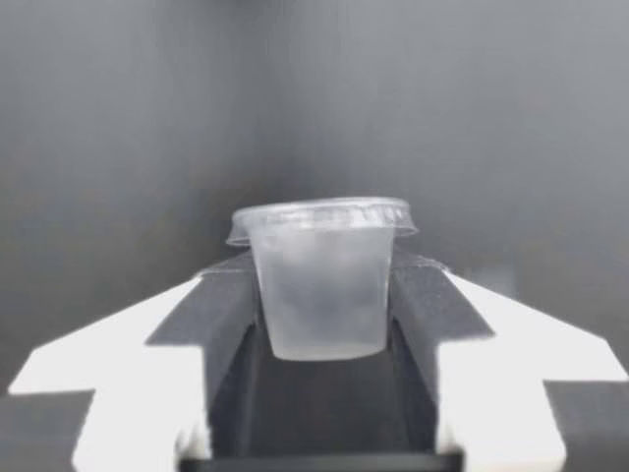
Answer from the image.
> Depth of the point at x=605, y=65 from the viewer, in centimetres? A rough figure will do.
Approximately 25 centimetres.
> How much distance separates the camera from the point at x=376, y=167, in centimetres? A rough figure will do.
Approximately 23 centimetres.
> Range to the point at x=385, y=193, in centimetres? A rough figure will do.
Approximately 23 centimetres.
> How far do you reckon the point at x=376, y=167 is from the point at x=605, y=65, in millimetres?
Approximately 105 millimetres.
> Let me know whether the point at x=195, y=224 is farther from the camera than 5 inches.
Yes.
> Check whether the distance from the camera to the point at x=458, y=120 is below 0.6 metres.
Yes.
